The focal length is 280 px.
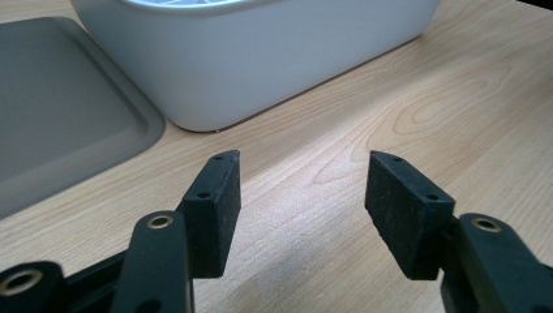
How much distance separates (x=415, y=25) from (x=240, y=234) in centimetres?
26.2

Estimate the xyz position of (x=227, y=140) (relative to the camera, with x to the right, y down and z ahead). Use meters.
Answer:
(-0.031, -0.011, 0.179)

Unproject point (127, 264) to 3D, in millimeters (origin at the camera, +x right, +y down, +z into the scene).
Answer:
(-29, 20, 54)

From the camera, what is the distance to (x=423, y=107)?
21.5 cm

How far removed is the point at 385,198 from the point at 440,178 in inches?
3.99

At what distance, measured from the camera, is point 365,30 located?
0.220 m

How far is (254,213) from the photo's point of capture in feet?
0.473

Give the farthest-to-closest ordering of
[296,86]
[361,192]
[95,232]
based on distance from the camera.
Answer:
[296,86] > [361,192] > [95,232]

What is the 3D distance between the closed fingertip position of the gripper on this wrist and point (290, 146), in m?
0.067

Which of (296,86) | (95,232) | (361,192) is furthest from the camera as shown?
(296,86)

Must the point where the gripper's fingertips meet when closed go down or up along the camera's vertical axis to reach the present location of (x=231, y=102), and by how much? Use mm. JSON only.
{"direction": "up", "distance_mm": 40}

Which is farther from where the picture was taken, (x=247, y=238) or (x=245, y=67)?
(x=245, y=67)

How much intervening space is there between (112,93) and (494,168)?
26.0 centimetres

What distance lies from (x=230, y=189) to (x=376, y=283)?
0.082 meters

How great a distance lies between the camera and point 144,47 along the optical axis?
14.6 centimetres

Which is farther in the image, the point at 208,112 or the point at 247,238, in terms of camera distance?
the point at 208,112

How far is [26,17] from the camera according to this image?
28.0 cm

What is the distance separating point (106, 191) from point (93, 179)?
1.2 centimetres

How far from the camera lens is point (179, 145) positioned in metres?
0.174

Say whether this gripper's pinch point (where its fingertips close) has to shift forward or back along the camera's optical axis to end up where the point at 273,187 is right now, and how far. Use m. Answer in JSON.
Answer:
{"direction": "forward", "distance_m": 0.043}

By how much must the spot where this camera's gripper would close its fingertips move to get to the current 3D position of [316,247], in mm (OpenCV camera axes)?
(9, 35, 20)

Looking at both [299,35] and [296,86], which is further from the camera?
[296,86]

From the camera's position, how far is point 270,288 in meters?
0.119

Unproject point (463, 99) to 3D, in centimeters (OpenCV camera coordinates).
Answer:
(15.1, -4.6, 22.7)

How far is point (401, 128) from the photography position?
19.7cm

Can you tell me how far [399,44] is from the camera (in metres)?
0.278
